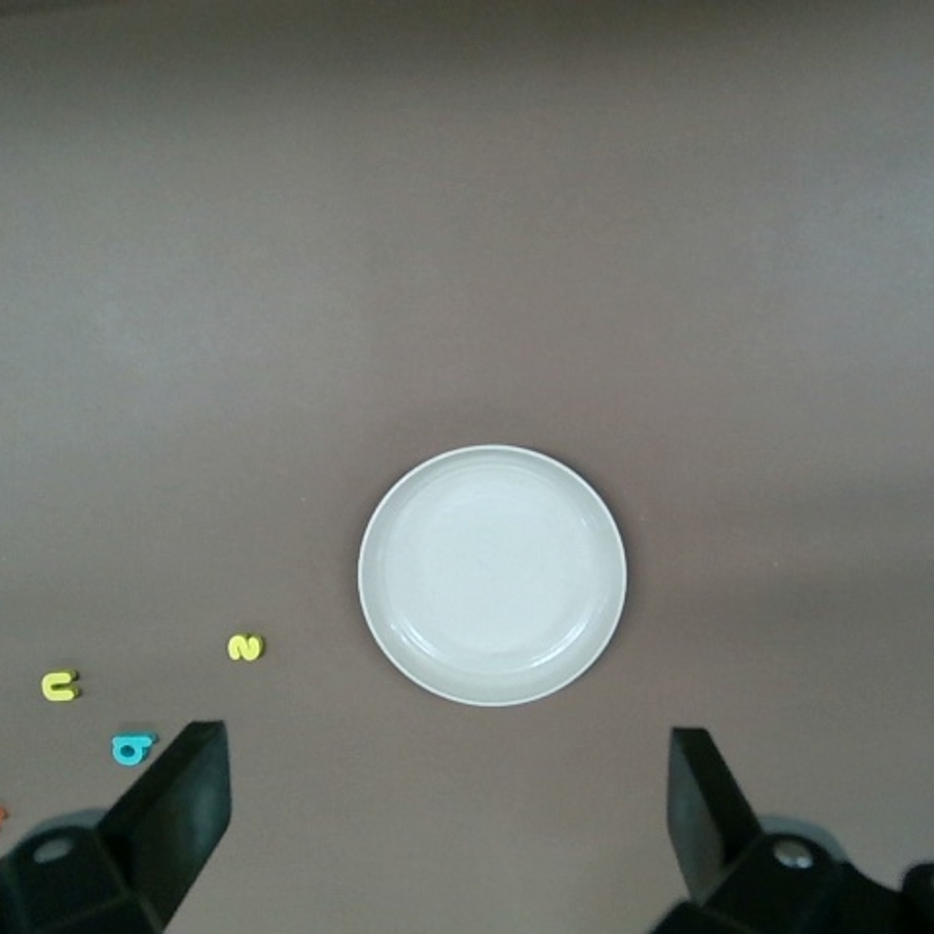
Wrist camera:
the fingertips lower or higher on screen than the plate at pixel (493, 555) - lower
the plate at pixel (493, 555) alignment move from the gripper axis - 6 millimeters to the right, 53 millimeters down
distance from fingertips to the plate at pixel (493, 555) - 411 millimeters
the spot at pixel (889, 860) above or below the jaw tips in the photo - below
